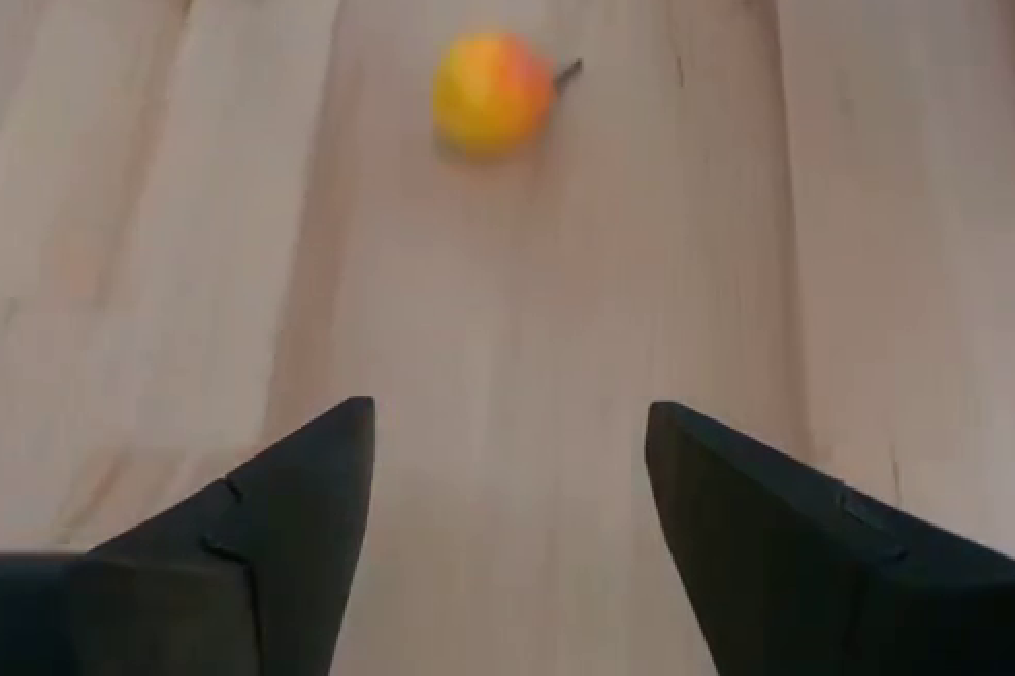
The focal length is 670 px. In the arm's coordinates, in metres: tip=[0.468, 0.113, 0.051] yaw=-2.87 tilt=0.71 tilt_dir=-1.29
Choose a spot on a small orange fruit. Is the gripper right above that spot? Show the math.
Small orange fruit: at (496, 91)
Spot straight below the gripper: (505, 464)
Error right in the image ≈ -0.002 m
Error up in the image ≈ 0.093 m
Image right, in the arm's axes = (cos(yaw), sin(yaw)) = (cos(-2.87), sin(-2.87)) = (-0.963, -0.268)
Image up, in the arm's axes = (-sin(yaw), cos(yaw)) = (0.268, -0.963)
Move = error right · image right + error up · image up = -0.002 · (-0.963, -0.268) + 0.093 · (0.268, -0.963) = (0.027, -0.089) m
Goal = tip + move = (0.468, 0.113) + (0.027, -0.089) = (0.495, 0.024) m
Distance to move = √(0.027² + (-0.089)²) = 0.093 m
Lined up (within 0.02 m)? 0.093 ≥ 0.02, so no
